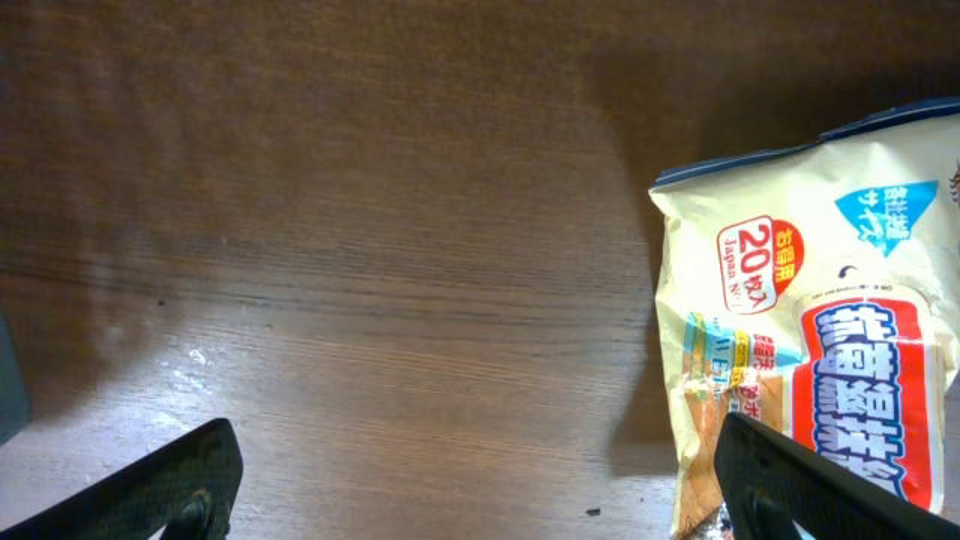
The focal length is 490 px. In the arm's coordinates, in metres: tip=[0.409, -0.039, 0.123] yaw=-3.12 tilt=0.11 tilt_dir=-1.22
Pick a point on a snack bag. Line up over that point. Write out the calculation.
Snack bag: at (807, 290)
Spot straight below the gripper: (490, 245)
Offset right in the picture ≈ 0.126 m
Offset up in the picture ≈ -0.007 m
Picture right, in the arm's axes = (cos(yaw), sin(yaw)) = (cos(-3.12), sin(-3.12)) = (-1.000, -0.022)
Picture up, in the arm's axes = (-sin(yaw), cos(yaw)) = (0.022, -1.000)
Move = offset right · picture right + offset up · picture up = 0.126 · (-1.000, -0.022) + (-0.007) · (0.022, -1.000) = (-0.126, 0.004) m
Target = tip + move = (0.409, -0.039) + (-0.126, 0.004) = (0.283, -0.035) m
Distance to move = √((-0.126)² + 0.004²) = 0.126 m
Lined up before moving (within 0.02 m)? 0.126 ≥ 0.02, so no
